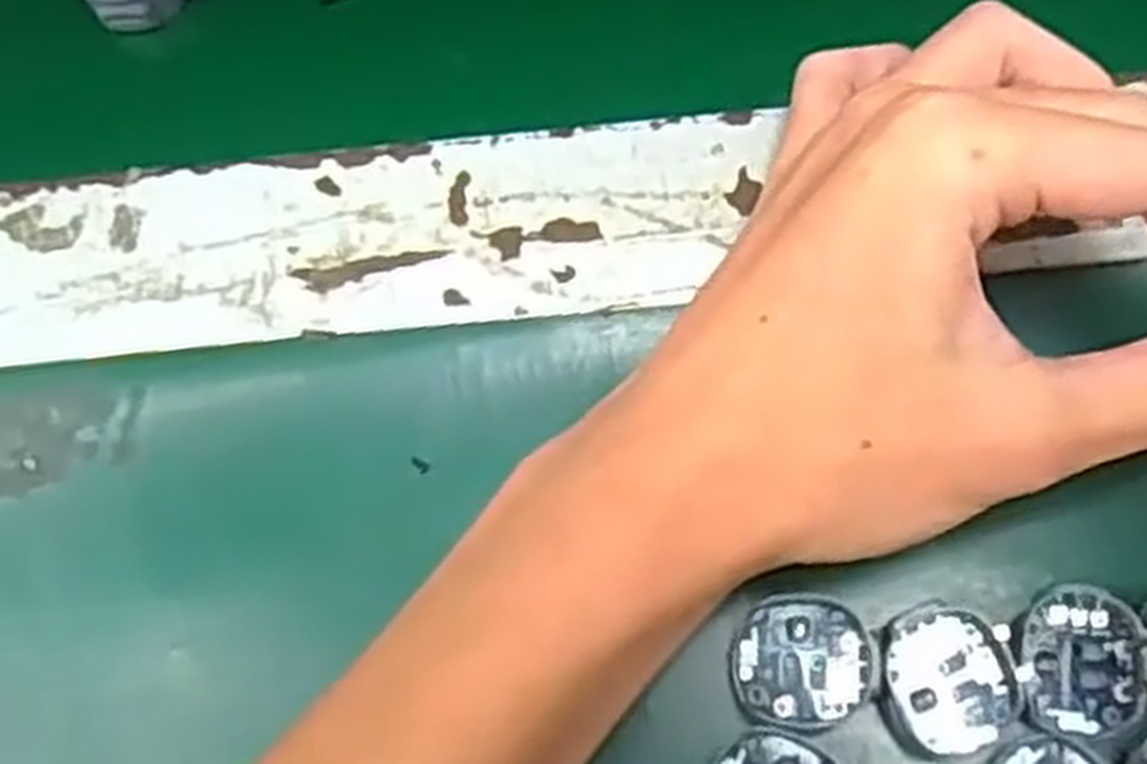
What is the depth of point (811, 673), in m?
0.251
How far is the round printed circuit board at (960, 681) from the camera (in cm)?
25.2
